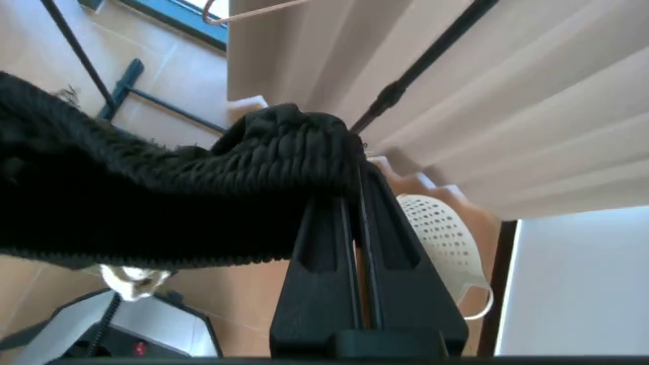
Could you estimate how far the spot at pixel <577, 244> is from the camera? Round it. Approx. 1.21m.
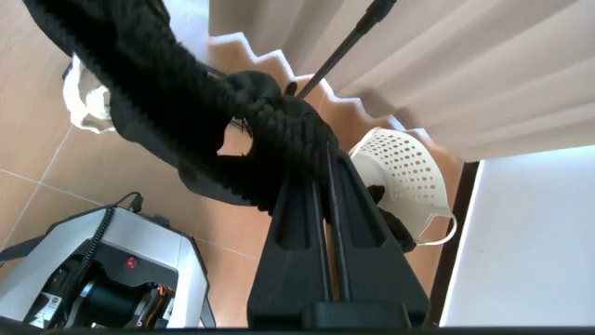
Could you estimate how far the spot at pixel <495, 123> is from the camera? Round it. Approx. 1.17m.
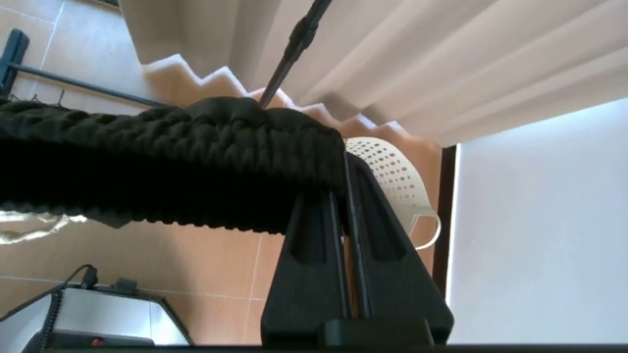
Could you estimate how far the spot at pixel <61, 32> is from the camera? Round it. Approx. 1.08m.
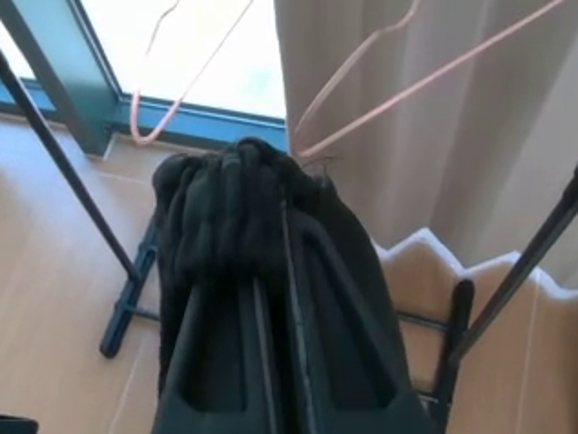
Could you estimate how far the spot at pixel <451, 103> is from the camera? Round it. Approx. 1.00m.
